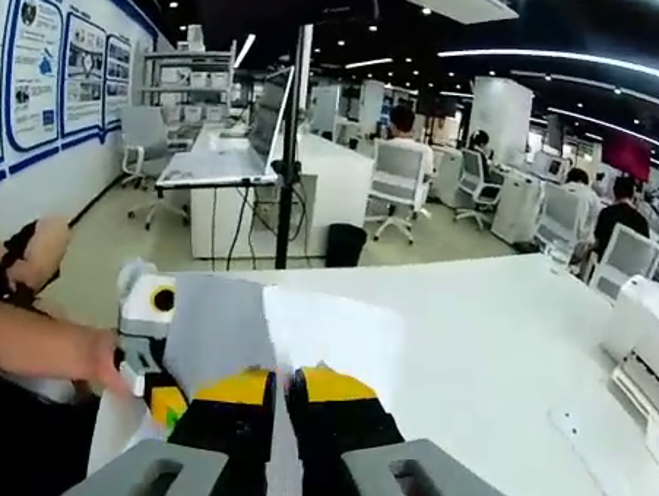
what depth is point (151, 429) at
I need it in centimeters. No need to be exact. 24 cm.
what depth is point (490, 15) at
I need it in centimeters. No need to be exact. 219 cm.
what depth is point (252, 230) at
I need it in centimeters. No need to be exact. 218 cm.
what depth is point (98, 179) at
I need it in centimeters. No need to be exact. 254 cm.
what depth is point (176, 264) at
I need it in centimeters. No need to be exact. 185 cm.
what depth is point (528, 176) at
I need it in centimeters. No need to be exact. 294 cm.
